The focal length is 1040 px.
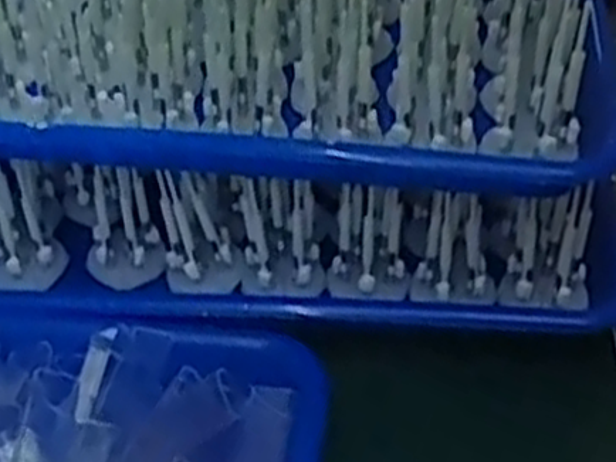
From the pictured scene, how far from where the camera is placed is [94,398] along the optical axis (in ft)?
1.356

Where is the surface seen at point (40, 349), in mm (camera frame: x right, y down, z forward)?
(-113, 50, 437)

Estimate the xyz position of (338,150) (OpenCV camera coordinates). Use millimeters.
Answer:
(12, -32, 419)

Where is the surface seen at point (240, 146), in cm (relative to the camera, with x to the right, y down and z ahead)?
(-2.7, -3.4, 41.5)

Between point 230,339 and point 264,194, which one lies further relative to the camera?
point 264,194

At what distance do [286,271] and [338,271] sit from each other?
25mm

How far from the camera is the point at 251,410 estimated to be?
413 mm

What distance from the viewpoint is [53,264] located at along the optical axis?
501 mm

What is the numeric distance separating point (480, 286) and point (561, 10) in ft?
0.419

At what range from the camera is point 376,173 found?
1.375ft

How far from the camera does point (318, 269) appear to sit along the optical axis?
1.605 feet

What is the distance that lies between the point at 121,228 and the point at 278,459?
0.151m

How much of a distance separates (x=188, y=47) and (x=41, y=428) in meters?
0.187

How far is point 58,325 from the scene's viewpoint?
451 millimetres

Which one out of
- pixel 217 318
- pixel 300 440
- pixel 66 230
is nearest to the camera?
pixel 300 440

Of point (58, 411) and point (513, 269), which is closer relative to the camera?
point (58, 411)

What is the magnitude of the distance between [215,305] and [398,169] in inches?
4.05

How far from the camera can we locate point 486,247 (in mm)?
517

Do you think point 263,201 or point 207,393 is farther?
point 263,201

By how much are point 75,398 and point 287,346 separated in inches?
3.49

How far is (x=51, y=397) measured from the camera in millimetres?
413

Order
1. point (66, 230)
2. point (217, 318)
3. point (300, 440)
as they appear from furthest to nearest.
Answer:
point (66, 230), point (217, 318), point (300, 440)

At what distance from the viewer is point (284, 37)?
0.497 meters
